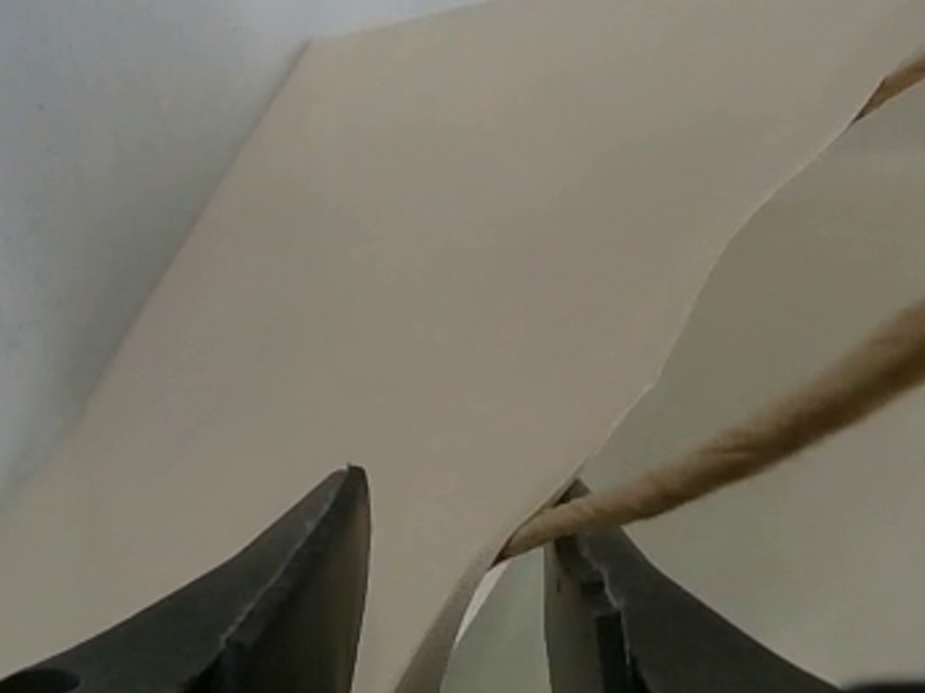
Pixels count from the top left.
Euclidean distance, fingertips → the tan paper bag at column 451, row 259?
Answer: 10.8 cm.
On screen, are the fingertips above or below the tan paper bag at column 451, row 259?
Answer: Below.
